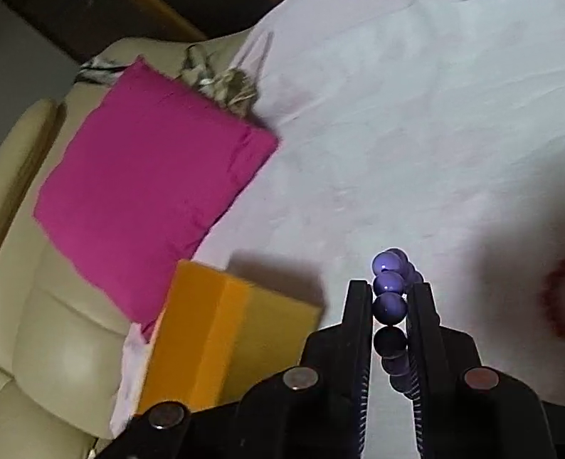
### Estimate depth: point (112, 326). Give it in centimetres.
about 76.8 cm

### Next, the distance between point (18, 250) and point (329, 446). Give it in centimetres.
about 101.1 cm

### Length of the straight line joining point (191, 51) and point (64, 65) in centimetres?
about 396.9 cm

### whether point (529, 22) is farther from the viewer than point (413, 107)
no

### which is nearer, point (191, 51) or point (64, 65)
point (191, 51)

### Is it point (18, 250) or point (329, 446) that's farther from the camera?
point (18, 250)

